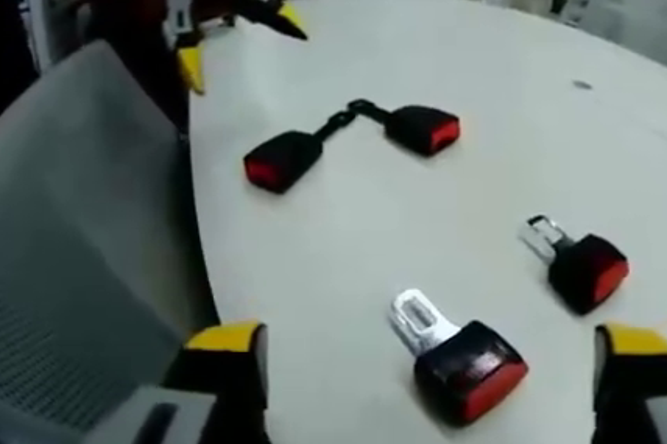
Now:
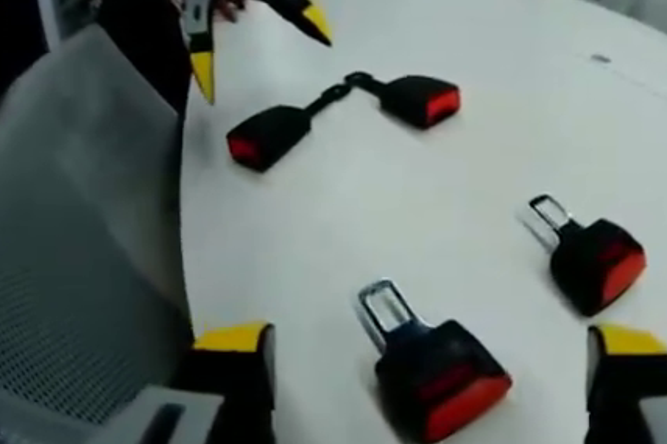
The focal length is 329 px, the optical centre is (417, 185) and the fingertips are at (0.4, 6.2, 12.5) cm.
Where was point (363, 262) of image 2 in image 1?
[384, 275]
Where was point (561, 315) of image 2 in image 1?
[561, 315]
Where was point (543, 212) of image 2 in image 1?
[539, 230]
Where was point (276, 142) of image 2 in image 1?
[292, 167]
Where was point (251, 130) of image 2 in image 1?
[267, 154]
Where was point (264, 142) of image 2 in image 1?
[280, 166]
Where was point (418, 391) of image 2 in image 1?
[452, 380]
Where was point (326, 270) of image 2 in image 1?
[352, 283]
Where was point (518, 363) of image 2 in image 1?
[530, 354]
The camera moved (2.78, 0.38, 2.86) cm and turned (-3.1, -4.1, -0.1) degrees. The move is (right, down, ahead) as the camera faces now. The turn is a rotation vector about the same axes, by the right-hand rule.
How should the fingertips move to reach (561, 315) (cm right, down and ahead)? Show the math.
Same point in image 1: (561, 315)
Lens distortion: too large to triangulate
Estimated depth ≈ 16.1 cm
Right of the camera ≈ 8.1 cm
Down from the camera ≈ 7.3 cm
Offset = (right, down, depth) − fingertips = (8.1, 7.3, 16.1) − (0.4, 6.2, 12.5) = (7.7, 1.1, 3.6) cm
Between the fingers? no
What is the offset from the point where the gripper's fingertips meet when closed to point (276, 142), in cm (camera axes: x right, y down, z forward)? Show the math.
Same point in image 1: (292, 167)
Lens distortion: too large to triangulate
Estimated depth ≈ 26.2 cm
Right of the camera ≈ -12.1 cm
Down from the camera ≈ -3.7 cm
Offset = (right, down, depth) − fingertips = (-12.1, -3.7, 26.2) − (0.4, 6.2, 12.5) = (-12.5, -9.9, 13.7) cm
Between the fingers? no
